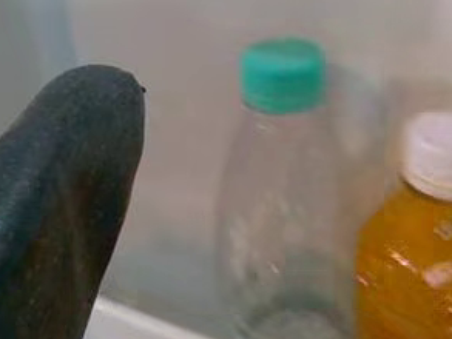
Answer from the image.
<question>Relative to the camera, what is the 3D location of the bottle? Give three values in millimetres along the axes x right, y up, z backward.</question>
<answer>48, -54, -198</answer>
